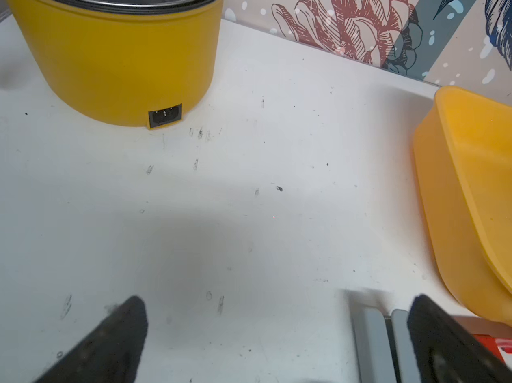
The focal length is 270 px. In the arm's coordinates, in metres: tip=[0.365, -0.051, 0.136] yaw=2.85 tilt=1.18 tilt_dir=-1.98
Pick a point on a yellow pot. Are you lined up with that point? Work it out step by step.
Yellow pot: at (125, 58)
Going straight down, the gripper lands at: (226, 351)
Error right in the picture ~ -0.104 m
Error up in the picture ~ 0.156 m
Picture right, in the arm's axes = (cos(yaw), sin(yaw)) = (cos(2.85), sin(2.85)) = (-0.958, 0.287)
Picture up, in the arm's axes = (-sin(yaw), cos(yaw)) = (-0.287, -0.958)
Move = error right * picture right + error up * picture up = -0.104 * (-0.958, 0.287) + 0.156 * (-0.287, -0.958) = (0.055, -0.179) m
Goal = tip + move = (0.365, -0.051) + (0.055, -0.179) = (0.420, -0.230) m
Distance to move = sqrt(0.055**2 + (-0.179)**2) = 0.187 m
Lined up (within 0.02 m)? 0.187 >= 0.02, so no
